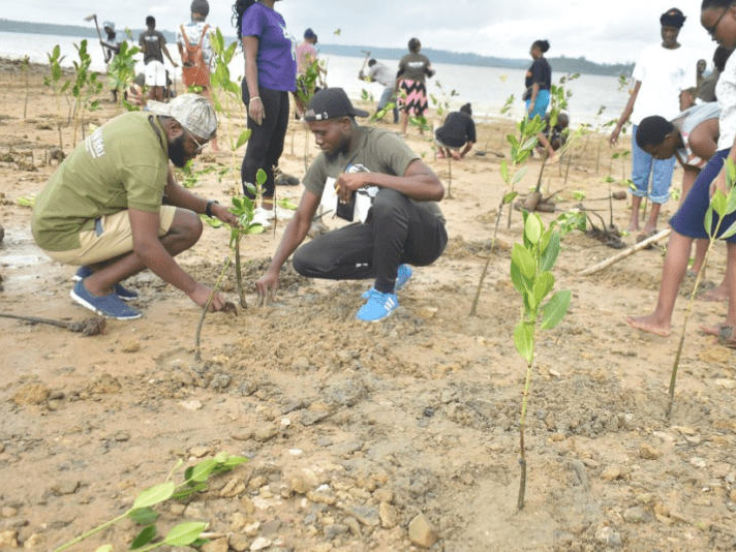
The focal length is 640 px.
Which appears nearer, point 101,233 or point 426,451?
point 426,451

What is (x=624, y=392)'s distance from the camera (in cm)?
255

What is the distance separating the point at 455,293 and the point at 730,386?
1.54 m

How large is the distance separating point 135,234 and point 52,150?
179 inches

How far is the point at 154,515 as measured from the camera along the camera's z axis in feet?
5.28

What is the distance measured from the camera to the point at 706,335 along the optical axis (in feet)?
10.5

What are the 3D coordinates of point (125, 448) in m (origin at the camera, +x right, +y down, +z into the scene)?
(-0.76, 0.54, 2.10)

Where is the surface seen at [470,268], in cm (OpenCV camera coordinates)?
(68, -5, 420)

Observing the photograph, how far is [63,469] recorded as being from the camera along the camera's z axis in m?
1.97

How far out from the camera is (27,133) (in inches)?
314

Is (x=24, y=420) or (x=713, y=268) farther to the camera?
(x=713, y=268)

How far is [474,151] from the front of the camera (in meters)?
9.83

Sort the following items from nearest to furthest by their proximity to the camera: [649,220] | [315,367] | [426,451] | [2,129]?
[426,451] < [315,367] < [649,220] < [2,129]

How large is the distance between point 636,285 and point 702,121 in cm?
113

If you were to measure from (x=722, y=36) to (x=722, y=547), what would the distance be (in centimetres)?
219

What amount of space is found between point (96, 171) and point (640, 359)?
2.61 metres

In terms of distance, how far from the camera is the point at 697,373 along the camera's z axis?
9.13ft

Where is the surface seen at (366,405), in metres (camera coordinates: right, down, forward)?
(0.00, 0.49, 2.43)

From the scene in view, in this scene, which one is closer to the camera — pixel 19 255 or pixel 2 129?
pixel 19 255

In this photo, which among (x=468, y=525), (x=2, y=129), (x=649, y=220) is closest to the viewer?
(x=468, y=525)

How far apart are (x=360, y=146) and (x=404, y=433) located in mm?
1582

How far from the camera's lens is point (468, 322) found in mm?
3281

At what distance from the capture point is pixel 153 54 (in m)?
8.92
